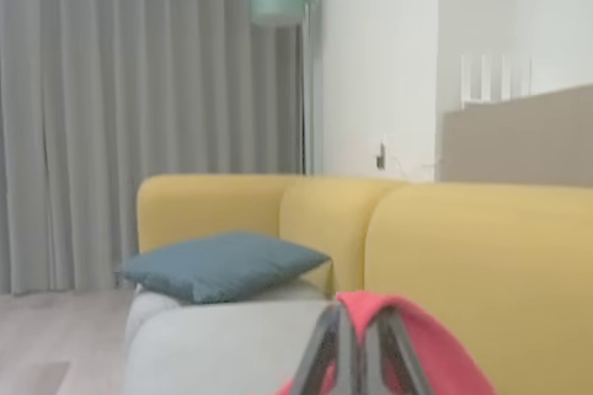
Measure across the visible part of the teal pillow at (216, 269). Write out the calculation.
Real size ≈ 50.5 cm
Endpoints: (141, 284), (314, 250)
Apparent size = sqrt((314 - 141)^2 + (284 - 250)^2) = 176 px
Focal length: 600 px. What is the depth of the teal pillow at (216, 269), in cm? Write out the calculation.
Depth = focal length * real size / apparent size = 600 * 50.5 / 176 = 172.2 cm
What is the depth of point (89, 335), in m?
2.502
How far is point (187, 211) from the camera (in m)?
2.695
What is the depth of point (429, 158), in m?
1.949
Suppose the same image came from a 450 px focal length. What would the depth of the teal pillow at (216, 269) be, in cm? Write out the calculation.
Depth = focal length * real size / apparent size = 450 * 50.5 / 176 = 129.1 cm
